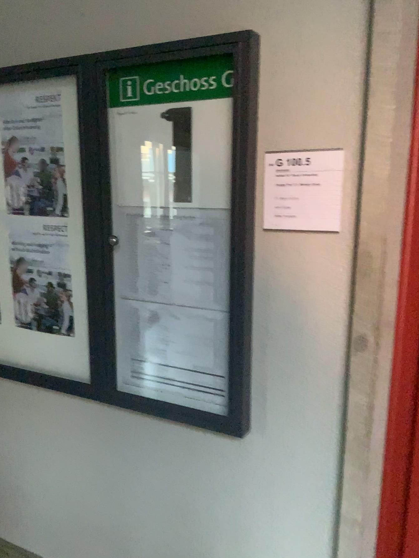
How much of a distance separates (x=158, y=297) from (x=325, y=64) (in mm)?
825

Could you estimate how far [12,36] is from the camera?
67.9 inches

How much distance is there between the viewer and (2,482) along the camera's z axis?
216 centimetres

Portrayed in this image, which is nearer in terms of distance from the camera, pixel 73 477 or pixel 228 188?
pixel 228 188

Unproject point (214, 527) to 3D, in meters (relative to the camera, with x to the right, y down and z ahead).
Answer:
(0.02, 0.82, 1.66)

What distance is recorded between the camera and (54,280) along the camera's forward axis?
181cm

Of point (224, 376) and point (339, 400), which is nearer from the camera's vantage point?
point (339, 400)

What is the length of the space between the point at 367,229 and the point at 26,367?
1.40 metres

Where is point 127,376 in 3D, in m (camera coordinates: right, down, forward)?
(-0.28, 0.33, 1.70)

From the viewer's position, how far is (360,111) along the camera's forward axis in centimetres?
123

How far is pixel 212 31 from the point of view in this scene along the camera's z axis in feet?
4.52

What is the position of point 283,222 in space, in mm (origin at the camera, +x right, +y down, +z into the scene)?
(201, -156, 1375)

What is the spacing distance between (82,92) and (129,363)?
0.90 meters

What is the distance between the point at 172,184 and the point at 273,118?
1.19 feet

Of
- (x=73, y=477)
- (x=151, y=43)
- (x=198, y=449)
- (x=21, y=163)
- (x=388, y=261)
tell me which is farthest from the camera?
(x=73, y=477)

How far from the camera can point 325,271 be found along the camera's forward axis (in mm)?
1348

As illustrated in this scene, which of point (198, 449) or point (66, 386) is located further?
point (66, 386)

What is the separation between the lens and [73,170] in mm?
1687

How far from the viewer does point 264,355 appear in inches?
57.7

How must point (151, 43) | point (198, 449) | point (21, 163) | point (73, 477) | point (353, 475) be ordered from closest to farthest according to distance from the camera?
1. point (353, 475)
2. point (151, 43)
3. point (198, 449)
4. point (21, 163)
5. point (73, 477)

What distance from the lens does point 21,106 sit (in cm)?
175

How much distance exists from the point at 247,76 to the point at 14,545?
2.12 m

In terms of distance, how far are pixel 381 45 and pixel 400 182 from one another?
0.32 meters
